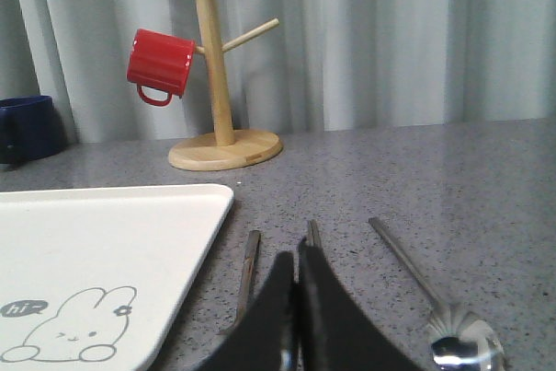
To reach the spoon at x=466, y=348, does the tray at x=101, y=263 need to go left or right, judging by the image? -> right
So to get the tray at x=101, y=263 to the spoon at x=466, y=348, are we moving it closer to the camera or farther from the camera? -> closer
Considering only down and up in the image, which one brings the gripper closer to the spoon at x=466, y=348? -> down
Which direction in the image, down or up, should the spoon at x=466, y=348 be moved toward the tray at x=101, y=263? -> up
